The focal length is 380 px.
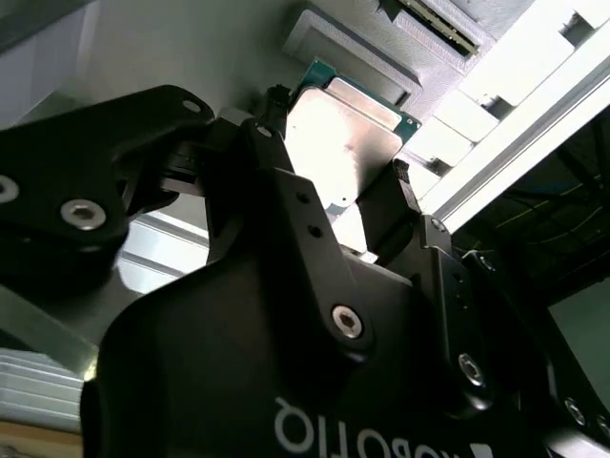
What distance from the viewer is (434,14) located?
0.13 m

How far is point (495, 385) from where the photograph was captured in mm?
86

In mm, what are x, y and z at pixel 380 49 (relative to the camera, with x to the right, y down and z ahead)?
(32, -74, 155)

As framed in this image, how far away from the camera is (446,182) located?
211mm

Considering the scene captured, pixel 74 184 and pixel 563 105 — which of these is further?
pixel 563 105

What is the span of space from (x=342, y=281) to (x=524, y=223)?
4.812 ft

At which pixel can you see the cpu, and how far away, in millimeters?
[343,143], 147 millimeters

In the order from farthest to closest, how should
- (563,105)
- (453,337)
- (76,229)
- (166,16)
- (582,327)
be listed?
(582,327), (563,105), (166,16), (453,337), (76,229)

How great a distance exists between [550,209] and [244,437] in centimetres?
148.8

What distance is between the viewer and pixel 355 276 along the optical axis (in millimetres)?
92

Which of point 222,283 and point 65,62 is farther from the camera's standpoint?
point 65,62

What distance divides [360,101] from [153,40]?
3.47 inches

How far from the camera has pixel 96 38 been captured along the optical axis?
0.15 m

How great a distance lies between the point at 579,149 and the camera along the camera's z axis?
108.3cm

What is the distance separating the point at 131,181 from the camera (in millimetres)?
94

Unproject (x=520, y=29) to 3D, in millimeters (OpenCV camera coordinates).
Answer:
(92, -84, 158)

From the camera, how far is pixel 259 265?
0.08m

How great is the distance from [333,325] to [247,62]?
0.430 ft
